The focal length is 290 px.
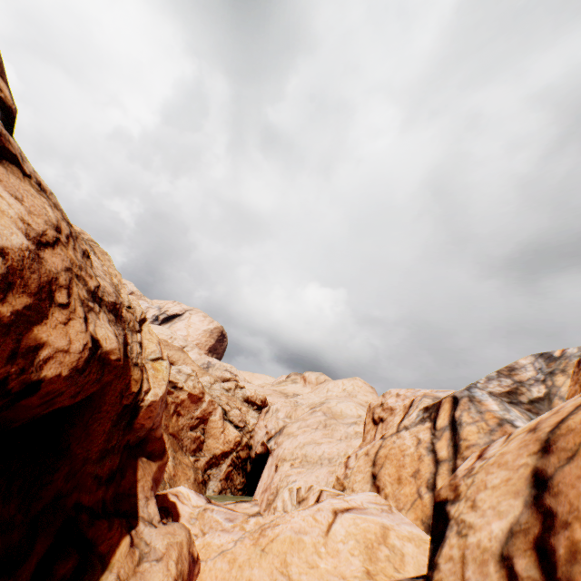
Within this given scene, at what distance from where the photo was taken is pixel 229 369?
76.6 m

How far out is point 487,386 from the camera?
14.3m

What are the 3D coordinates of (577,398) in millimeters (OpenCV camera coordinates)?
(5931, 2220, 5996)

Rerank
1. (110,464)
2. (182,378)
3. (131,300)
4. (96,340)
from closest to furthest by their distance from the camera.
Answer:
1. (96,340)
2. (110,464)
3. (131,300)
4. (182,378)

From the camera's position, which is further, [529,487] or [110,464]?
[110,464]

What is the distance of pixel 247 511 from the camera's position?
1903 centimetres

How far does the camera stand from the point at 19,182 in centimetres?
696

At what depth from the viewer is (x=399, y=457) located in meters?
14.8

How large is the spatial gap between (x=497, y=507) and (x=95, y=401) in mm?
10593

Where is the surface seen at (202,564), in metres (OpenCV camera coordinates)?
(-3.63, 11.34, 12.04)

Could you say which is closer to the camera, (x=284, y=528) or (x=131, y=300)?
(x=284, y=528)

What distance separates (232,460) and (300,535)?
751 inches

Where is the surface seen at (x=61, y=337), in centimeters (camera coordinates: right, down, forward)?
(-470, 96, 596)

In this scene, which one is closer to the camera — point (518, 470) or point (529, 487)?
point (529, 487)

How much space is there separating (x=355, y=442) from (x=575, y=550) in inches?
807

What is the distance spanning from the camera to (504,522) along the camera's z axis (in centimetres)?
495

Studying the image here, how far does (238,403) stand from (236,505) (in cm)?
1347

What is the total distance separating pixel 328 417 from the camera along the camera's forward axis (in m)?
26.0

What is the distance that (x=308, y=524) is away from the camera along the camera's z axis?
12.4 metres

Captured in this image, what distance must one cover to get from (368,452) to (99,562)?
46.1 feet

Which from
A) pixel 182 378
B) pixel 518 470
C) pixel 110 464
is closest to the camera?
pixel 518 470

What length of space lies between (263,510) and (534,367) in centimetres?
1761

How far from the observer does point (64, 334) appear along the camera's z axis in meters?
6.11
